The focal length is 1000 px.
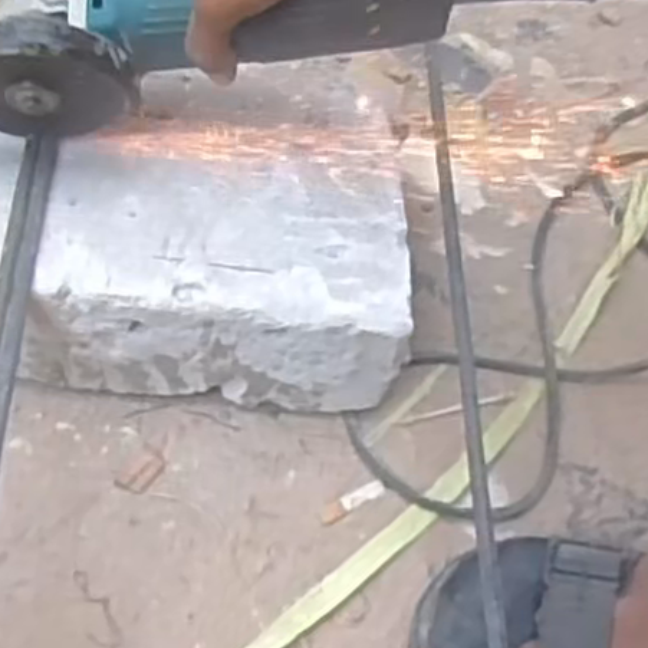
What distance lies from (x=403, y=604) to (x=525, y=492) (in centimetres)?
10.6

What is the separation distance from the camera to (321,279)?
1.811 feet

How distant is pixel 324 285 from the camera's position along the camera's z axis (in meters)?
0.550

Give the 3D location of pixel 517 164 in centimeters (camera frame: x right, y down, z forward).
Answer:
(14.4, -12.1, 78.5)

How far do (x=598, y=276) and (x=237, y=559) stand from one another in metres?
0.323

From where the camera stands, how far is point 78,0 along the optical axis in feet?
1.673

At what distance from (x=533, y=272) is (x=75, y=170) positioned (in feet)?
1.076

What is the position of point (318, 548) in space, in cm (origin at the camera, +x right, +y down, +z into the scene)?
(-0.4, 12.4, 56.6)

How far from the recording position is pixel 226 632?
526 mm

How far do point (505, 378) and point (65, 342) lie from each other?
277 millimetres

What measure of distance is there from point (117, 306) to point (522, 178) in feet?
1.211

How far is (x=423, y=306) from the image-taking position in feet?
2.266

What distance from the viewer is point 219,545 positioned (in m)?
0.555

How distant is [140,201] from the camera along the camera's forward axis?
0.567 m

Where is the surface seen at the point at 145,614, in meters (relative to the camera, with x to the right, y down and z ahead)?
(-0.094, 0.153, 0.524)

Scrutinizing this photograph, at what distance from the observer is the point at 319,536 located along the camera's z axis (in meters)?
0.570

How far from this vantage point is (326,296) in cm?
54.5

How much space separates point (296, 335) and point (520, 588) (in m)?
0.178
